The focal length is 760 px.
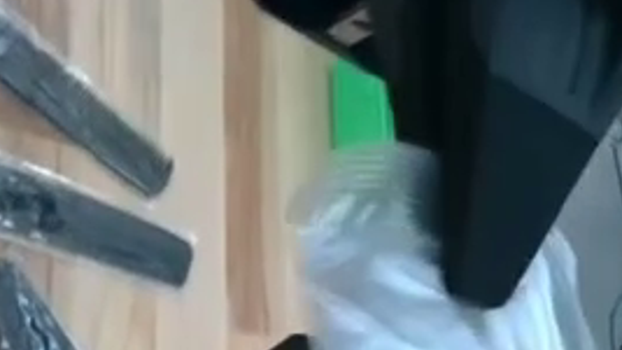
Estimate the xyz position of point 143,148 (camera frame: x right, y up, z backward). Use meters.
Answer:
(-0.088, 0.013, -0.418)

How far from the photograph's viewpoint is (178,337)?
1.286ft

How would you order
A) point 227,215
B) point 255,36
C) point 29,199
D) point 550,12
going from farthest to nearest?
point 255,36
point 227,215
point 29,199
point 550,12

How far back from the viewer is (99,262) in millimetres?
378

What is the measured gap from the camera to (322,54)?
555mm

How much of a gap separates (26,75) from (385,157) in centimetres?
29.4

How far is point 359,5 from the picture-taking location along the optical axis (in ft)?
0.69

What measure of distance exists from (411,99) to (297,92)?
0.39 metres

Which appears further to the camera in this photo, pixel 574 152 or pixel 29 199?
pixel 29 199

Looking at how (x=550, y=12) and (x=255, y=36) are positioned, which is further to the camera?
(x=255, y=36)

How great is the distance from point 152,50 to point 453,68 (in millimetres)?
342

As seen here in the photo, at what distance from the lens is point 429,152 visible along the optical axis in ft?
0.44

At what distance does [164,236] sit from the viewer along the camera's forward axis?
40.8 cm

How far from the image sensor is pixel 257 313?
0.43 m

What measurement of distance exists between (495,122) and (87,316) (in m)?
0.29

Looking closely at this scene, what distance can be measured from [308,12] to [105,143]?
0.22 metres

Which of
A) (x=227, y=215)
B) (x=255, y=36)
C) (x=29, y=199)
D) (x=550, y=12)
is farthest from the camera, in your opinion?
(x=255, y=36)

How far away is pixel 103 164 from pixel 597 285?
2631 millimetres

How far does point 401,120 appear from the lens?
0.458ft

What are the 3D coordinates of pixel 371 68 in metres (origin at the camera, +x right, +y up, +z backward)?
(0.018, 0.031, -0.226)

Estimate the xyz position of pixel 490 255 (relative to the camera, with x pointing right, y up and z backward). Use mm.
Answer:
(30, -14, -124)

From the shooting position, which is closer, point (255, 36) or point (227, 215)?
point (227, 215)

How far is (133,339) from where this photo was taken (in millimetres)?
376
